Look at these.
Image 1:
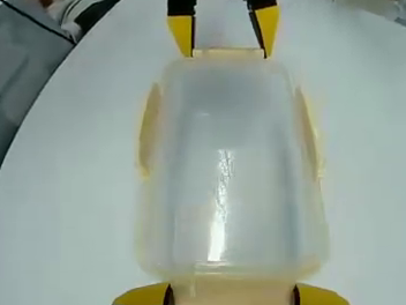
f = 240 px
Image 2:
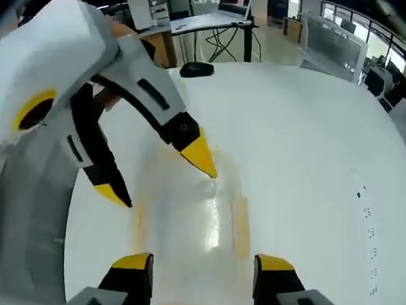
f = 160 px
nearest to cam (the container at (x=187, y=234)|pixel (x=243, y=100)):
The container at (x=187, y=234).
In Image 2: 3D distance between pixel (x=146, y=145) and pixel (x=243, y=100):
23.6 centimetres.
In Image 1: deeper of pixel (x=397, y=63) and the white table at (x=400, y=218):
Pixel (x=397, y=63).
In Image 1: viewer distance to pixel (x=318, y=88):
27.9 centimetres.
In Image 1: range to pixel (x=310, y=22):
38.1 centimetres.
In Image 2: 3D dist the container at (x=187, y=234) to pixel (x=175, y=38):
190.8 centimetres.
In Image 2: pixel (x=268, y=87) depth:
39.3 centimetres.
